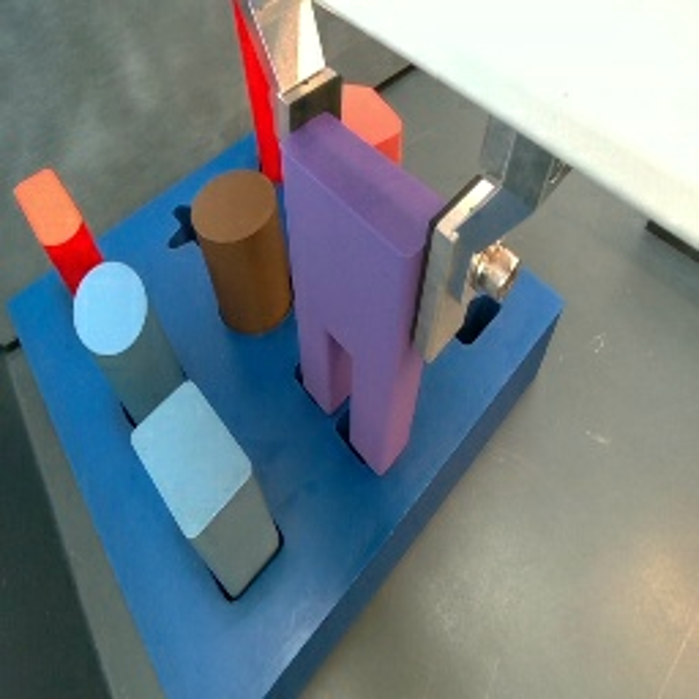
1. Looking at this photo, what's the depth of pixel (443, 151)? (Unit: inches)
~14.9 in
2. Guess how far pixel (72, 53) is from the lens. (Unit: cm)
~30.7 cm
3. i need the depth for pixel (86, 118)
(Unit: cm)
~31.4 cm
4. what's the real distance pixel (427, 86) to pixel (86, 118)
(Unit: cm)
~30.9 cm
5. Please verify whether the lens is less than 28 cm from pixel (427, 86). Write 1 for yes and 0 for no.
0
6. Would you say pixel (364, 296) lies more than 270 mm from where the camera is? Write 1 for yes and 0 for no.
0
